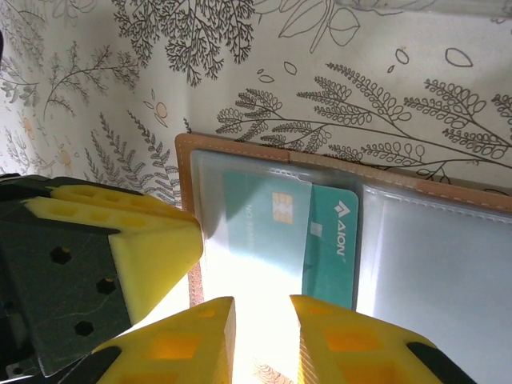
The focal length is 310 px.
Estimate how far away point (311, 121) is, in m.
0.105
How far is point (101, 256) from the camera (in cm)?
10.2
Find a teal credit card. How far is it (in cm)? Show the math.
Location: (330, 259)
Edges: (306, 245), (355, 248)
Span in the image = √((355 - 306)² + (248 - 245)²) = 49 px
Real span ≈ 1.7 cm
Distance = focal length · real span / span in the image = 310 · 1.7 / 49 = 10.8 cm
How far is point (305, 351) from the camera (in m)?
0.065
